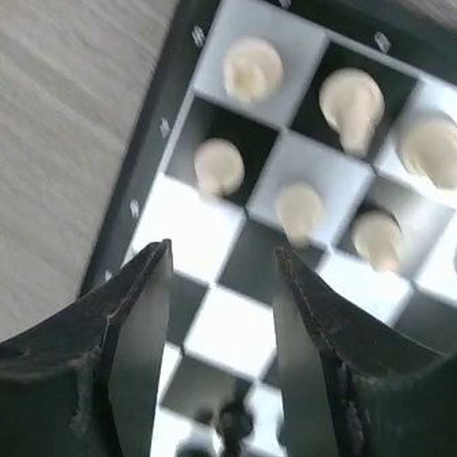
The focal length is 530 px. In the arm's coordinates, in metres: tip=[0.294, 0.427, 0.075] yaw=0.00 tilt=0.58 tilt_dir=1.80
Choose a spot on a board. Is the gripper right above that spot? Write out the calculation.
Board: pixel (149, 161)
Spot straight below the gripper: (235, 217)
Gap right in the image ≈ -0.029 m
Gap up in the image ≈ 0.019 m
Image right, in the arm's axes = (cos(yaw), sin(yaw)) = (cos(0.00), sin(0.00)) = (1.000, 0.000)
Image up, in the arm's axes = (-sin(yaw), cos(yaw)) = (0.000, 1.000)
Move = gap right × image right + gap up × image up = -0.029 × (1.000, 0.000) + 0.019 × (0.000, 1.000) = (-0.029, 0.019) m
Goal = tip + move = (0.294, 0.427) + (-0.029, 0.019) = (0.265, 0.446) m
Distance to move = √((-0.029)² + 0.019²) = 0.035 m
Lined up (within 0.02 m)? 0.035 ≥ 0.02, so no
